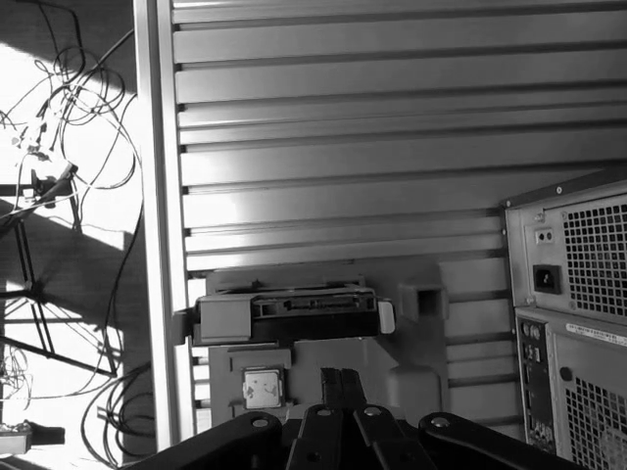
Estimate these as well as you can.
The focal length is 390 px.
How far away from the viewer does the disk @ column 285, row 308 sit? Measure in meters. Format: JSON {"value_m": 0.208}
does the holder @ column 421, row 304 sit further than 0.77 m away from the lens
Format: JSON {"value": false}
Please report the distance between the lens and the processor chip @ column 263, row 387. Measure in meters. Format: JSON {"value_m": 0.338}
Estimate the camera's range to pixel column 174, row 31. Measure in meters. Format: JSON {"value_m": 0.369}
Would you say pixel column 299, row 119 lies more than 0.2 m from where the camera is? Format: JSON {"value": true}
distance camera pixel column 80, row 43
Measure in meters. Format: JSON {"value_m": 1.193}
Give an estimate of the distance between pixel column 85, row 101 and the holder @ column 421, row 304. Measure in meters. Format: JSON {"value_m": 1.261}
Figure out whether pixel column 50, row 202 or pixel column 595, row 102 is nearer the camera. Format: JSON {"value": "pixel column 595, row 102"}
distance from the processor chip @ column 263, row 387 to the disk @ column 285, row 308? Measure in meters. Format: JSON {"value_m": 0.162}
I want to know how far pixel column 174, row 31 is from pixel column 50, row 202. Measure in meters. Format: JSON {"value_m": 1.027}
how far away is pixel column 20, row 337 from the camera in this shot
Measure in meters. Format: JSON {"value_m": 1.150}
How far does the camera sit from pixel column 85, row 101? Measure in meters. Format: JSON {"value_m": 1.187}
